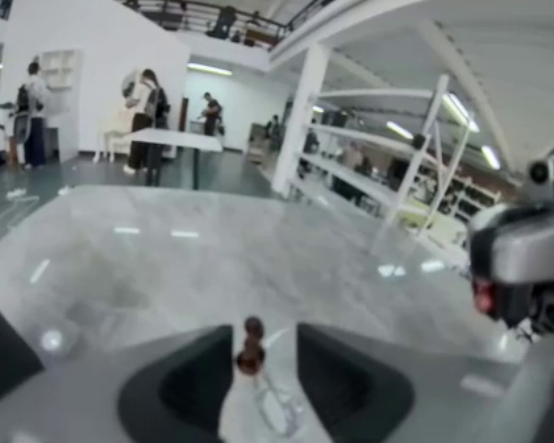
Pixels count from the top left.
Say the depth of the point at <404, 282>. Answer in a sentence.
From the lens, the point at <404, 282> is about 0.4 meters away.
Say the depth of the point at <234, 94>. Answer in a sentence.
From the lens, the point at <234, 94> is about 5.0 meters away.
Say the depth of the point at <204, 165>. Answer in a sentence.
From the lens, the point at <204, 165> is about 3.7 meters away.
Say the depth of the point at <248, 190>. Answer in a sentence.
From the lens, the point at <248, 190> is about 3.1 meters away.
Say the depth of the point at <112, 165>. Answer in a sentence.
From the lens, the point at <112, 165> is about 2.5 meters away.
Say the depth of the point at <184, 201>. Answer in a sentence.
From the lens, the point at <184, 201> is about 0.5 meters away.
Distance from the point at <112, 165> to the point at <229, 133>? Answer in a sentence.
distance from the point at <229, 133> to the point at <112, 165> is roughly 3.6 meters
